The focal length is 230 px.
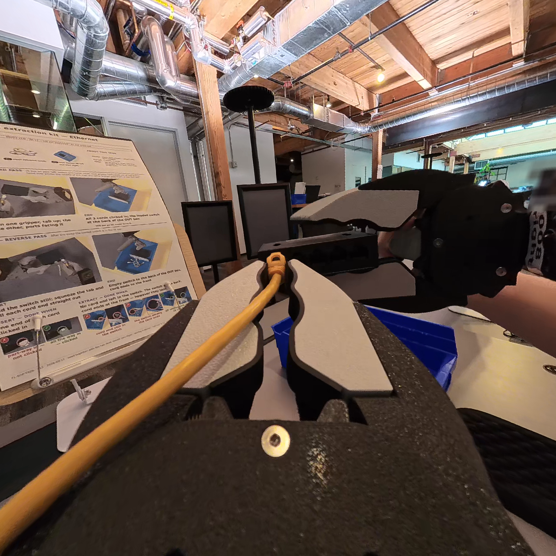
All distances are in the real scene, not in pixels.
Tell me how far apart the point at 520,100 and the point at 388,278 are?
6.61 m

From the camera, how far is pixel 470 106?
15.134ft

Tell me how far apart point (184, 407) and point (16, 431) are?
23.85 inches

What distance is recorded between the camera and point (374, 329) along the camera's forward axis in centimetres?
8.3

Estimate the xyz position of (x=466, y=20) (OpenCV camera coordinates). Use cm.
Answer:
(276.9, -378.2, 342.9)

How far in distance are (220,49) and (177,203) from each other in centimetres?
223.2

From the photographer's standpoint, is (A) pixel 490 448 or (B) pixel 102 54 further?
(B) pixel 102 54

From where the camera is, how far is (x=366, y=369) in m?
0.07

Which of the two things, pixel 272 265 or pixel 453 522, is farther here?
pixel 272 265

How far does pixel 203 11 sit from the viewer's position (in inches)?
95.10

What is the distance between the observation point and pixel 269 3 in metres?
2.68

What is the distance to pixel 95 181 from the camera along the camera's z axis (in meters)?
0.43

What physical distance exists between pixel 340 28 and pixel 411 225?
3130 millimetres

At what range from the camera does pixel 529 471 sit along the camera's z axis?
276mm

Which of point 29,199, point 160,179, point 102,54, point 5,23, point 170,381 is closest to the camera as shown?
point 170,381

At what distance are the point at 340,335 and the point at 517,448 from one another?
16.32 inches

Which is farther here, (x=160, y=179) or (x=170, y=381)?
(x=160, y=179)

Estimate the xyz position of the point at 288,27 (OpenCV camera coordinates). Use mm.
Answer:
(106, -2460, 2287)

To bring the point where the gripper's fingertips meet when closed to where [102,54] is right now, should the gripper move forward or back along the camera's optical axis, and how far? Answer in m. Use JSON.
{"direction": "forward", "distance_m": 2.020}

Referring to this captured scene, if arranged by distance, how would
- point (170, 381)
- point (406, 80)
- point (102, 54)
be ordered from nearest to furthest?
point (170, 381) → point (102, 54) → point (406, 80)

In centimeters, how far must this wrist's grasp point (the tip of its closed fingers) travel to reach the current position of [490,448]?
39.5

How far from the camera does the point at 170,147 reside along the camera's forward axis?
386.6 cm

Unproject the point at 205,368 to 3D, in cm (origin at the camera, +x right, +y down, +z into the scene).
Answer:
(-2.1, 2.7, 6.8)

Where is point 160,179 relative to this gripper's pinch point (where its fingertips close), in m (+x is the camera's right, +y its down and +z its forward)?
(-1.936, -1.619, 3.694)

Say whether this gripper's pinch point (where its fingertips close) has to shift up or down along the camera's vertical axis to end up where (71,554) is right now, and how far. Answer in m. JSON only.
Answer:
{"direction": "down", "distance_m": 0.050}

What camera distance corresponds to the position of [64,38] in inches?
88.93

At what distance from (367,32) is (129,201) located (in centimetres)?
484.3
